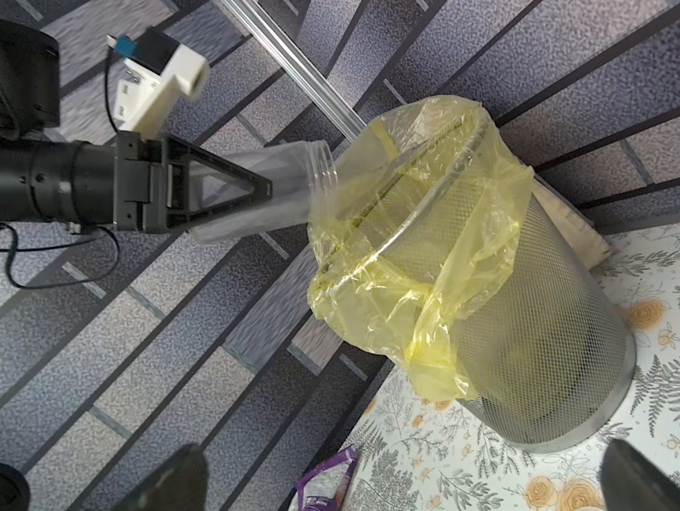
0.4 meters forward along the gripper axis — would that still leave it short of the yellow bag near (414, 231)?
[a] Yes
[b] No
b
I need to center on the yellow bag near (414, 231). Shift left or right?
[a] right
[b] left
a
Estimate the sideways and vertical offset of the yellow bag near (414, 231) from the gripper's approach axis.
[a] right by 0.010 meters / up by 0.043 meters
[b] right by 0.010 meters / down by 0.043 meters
b
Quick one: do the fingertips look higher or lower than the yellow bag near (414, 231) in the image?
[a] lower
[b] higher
a
